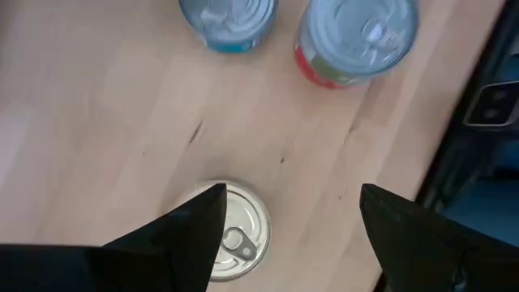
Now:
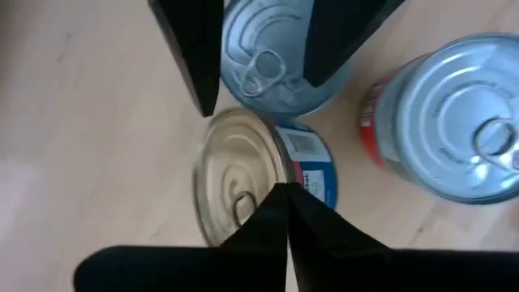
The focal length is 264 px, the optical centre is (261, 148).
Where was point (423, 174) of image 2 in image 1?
[332, 58]
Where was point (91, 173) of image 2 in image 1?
[81, 105]
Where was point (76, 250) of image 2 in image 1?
[71, 174]
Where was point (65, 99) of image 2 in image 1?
[55, 44]
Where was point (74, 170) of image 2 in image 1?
[66, 104]
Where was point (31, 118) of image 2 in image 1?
[25, 62]
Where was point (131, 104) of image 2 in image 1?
[114, 45]
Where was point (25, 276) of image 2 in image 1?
[25, 203]
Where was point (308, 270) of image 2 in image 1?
on the gripper
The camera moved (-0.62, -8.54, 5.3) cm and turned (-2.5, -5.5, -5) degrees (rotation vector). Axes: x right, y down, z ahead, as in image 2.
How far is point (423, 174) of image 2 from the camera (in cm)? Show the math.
In image 1: (332, 58)
Lens distortion: small
Corrected for the turn = (332, 58) rotated by (2.5, 5.5, 5) degrees = (370, 50)
Shift in y = 50 - 174 = -124 px
Pixels from centre = 50 - 148 = -98 px
Depth = (focal length × move down - pixels from centre × move ahead) / shift = (264 × (-8.54) - (-98) × 5.3) / (-124) = (-2254.56 - (-519.4)) / (-124) = -1735.16 / (-124) = 14.0 cm
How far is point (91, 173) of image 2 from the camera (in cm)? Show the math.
In image 1: (81, 105)
Lens distortion: small
Corrected for the turn = (81, 105) rotated by (2.5, 5.5, 5) degrees = (119, 82)
Shift in y = 82 - 173 = -91 px
Pixels from centre = 82 - 148 = -66 px
Depth = (focal length × move down - pixels from centre × move ahead) / shift = (264 × (-8.54) - (-66) × 5.3) / (-91) = (-2254.56 - (-349.8)) / (-91) = -1904.76 / (-91) = 20.9 cm
